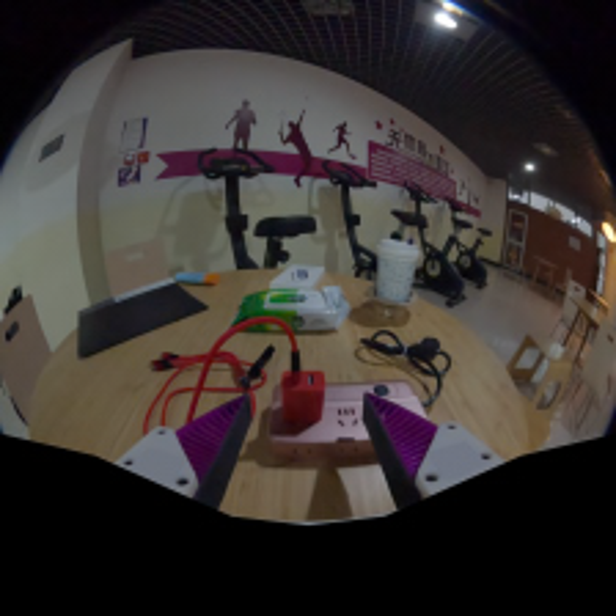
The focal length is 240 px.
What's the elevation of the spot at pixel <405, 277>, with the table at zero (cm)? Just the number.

8.9

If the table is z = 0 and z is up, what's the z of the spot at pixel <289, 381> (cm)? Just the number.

7.6

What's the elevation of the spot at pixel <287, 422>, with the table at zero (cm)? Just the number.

3.3

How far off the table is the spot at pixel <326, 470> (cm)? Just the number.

0.0

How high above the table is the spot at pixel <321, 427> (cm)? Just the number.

3.3

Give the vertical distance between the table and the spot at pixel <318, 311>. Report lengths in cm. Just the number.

3.6

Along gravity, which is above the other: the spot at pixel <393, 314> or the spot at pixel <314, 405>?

spot at pixel <314, 405>

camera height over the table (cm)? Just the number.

21.8

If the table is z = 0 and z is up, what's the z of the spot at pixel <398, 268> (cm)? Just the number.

10.8

